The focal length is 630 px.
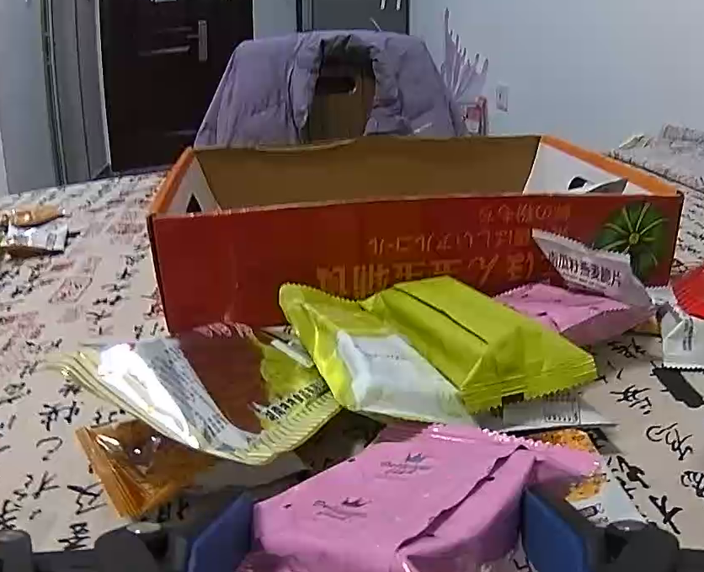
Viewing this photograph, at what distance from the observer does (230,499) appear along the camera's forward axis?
12.9cm

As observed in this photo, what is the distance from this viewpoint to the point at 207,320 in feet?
1.157

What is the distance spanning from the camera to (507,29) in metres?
1.998

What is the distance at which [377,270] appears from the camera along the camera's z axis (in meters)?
0.355

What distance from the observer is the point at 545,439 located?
0.727ft

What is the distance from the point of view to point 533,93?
73.73 inches

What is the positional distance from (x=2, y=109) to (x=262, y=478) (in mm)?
2899

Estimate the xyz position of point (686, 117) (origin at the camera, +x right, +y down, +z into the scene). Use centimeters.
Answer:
(70.0, -37.3, 117.0)

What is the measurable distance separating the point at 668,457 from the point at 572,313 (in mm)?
85

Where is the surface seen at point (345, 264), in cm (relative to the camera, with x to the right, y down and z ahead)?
(-0.4, -1.2, 35.0)

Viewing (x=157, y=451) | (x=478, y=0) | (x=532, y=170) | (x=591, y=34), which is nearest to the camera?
(x=157, y=451)

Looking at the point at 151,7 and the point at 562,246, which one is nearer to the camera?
the point at 562,246

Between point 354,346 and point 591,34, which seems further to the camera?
point 591,34

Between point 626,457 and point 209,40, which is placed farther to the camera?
point 209,40

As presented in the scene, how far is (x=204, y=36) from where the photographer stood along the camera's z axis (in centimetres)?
451.6

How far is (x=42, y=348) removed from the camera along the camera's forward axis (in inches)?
13.54

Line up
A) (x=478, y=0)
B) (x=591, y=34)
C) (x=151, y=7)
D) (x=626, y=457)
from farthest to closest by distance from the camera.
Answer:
1. (x=151, y=7)
2. (x=478, y=0)
3. (x=591, y=34)
4. (x=626, y=457)

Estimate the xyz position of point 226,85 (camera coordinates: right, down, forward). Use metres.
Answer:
(-0.280, -0.449, 1.342)

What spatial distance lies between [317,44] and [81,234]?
2.979ft

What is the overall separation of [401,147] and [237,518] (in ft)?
1.549

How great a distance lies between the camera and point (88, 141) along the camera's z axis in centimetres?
420.0

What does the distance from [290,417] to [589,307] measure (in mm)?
163

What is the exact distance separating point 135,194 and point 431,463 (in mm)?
640
